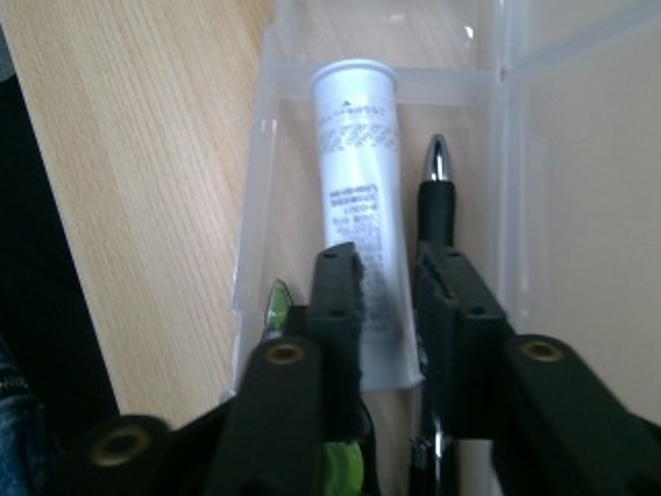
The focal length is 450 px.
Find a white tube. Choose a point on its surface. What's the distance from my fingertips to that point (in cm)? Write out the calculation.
Where the fingertips would meet: at (385, 282), depth ~ 11.2 cm
White tube: at (352, 85), depth ~ 12.1 cm
Forward = object depth - fingertip depth = 12.1 - 11.2 = 0.9 cm
Right of the fingertips ~ -0.8 cm
Down from the fingertips ~ -5.2 cm
Straight-line distance = sqrt(forward**2 + right**2 + down**2) = sqrt(0.9**2 + (-0.8)**2 + (-5.2)**2) = 5.3 cm
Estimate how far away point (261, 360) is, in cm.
7.1
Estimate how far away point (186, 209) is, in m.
0.147
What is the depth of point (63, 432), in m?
0.190
